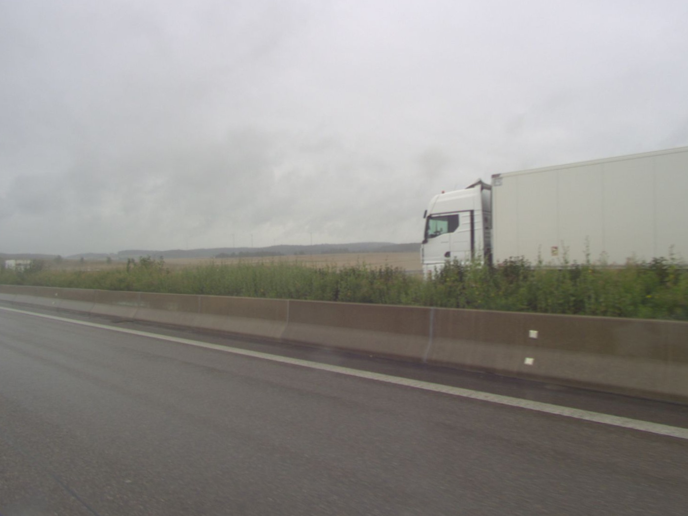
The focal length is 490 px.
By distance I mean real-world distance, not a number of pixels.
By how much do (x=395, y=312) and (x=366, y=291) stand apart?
124 cm

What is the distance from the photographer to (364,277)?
31.3 ft

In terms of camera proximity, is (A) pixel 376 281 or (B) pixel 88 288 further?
(B) pixel 88 288

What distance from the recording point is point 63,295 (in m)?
19.9

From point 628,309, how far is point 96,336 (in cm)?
1136

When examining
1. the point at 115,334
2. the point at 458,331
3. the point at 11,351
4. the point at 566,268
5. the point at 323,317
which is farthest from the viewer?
the point at 566,268

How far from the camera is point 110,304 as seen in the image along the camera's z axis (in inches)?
642

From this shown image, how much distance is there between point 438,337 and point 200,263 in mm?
8547

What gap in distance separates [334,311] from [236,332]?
9.76ft

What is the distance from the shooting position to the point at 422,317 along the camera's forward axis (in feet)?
24.9

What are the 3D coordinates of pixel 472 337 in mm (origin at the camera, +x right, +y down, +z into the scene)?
(1848, 1104, 6945)

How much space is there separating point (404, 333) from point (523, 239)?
809cm

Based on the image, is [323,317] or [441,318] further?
[323,317]

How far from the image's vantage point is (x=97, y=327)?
14.0 metres

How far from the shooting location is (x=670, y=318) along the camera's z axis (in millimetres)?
5500

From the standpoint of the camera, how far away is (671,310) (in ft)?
18.1

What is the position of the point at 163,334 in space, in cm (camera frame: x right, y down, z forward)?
(-475, 196, 1322)

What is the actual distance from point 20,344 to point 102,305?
19.1 feet

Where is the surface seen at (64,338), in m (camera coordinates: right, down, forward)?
(-6.43, 1.82, 11.65)

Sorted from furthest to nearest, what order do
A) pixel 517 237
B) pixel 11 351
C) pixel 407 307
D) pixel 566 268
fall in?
pixel 517 237, pixel 566 268, pixel 11 351, pixel 407 307

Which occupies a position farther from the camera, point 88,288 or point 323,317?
point 88,288

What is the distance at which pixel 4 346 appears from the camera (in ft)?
35.1

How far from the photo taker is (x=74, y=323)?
15.3 m
